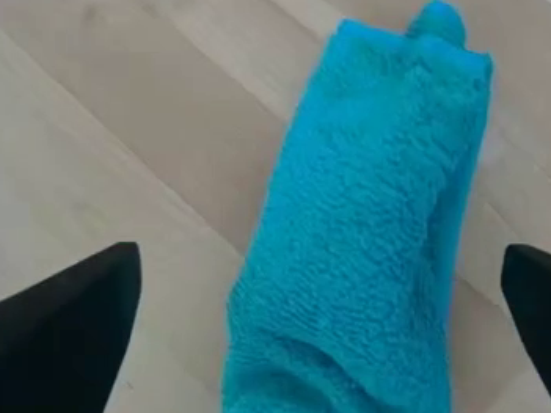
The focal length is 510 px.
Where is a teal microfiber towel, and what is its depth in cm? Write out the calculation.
Pixel: (364, 234)
Endpoints: (260, 220), (459, 245)
Apparent size = sqrt((459 - 260)**2 + (245 - 220)**2) = 201 px
Real size ~ 6.4 cm
Distance = focal length * real size / apparent size = 510 * 6.4 / 201 = 16.2 cm
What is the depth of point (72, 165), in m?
0.210
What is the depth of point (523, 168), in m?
0.180
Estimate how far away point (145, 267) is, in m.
0.202
